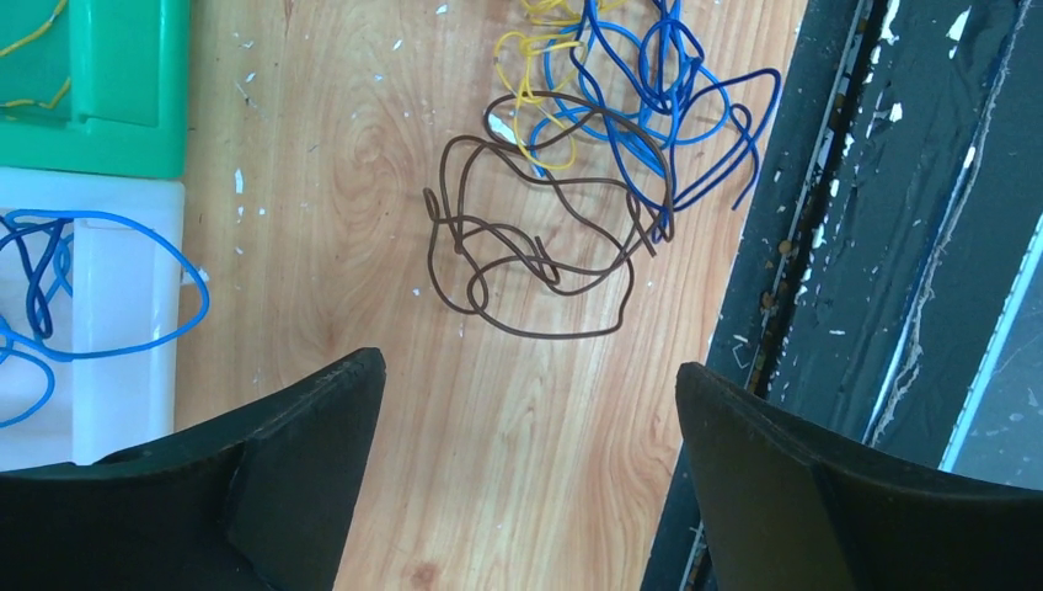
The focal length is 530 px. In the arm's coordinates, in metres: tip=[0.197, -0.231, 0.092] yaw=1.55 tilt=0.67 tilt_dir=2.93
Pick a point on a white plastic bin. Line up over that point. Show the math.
White plastic bin: at (106, 413)
Going straight down, the gripper lands at: (501, 302)
Error right in the image: about -0.135 m
Error up in the image: about -0.025 m
Image right, in the arm's axes = (cos(yaw), sin(yaw)) = (cos(1.55), sin(1.55)) = (0.021, 1.000)
Image up, in the arm's axes = (-sin(yaw), cos(yaw)) = (-1.000, 0.021)
Move = error right * image right + error up * image up = -0.135 * (0.021, 1.000) + (-0.025) * (-1.000, 0.021) = (0.022, -0.136) m
Target = tip + move = (0.197, -0.231) + (0.022, -0.136) = (0.219, -0.367) m
Distance to move = sqrt(0.022^2 + (-0.136)^2) = 0.138 m
Lined up already (within 0.02 m)? 0.138 >= 0.02, so no
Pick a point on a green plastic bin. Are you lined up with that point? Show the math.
Green plastic bin: at (110, 48)
Going straight down, the gripper lands at: (501, 302)
Error right in the image: about -0.115 m
Error up in the image: about 0.086 m
Image right, in the arm's axes = (cos(yaw), sin(yaw)) = (cos(1.55), sin(1.55)) = (0.021, 1.000)
Image up, in the arm's axes = (-sin(yaw), cos(yaw)) = (-1.000, 0.021)
Move = error right * image right + error up * image up = -0.115 * (0.021, 1.000) + 0.086 * (-1.000, 0.021) = (-0.088, -0.113) m
Target = tip + move = (0.197, -0.231) + (-0.088, -0.113) = (0.109, -0.344) m
Distance to move = sqrt((-0.088)^2 + (-0.113)^2) = 0.143 m
Lined up (within 0.02 m)? 0.143 >= 0.02, so no
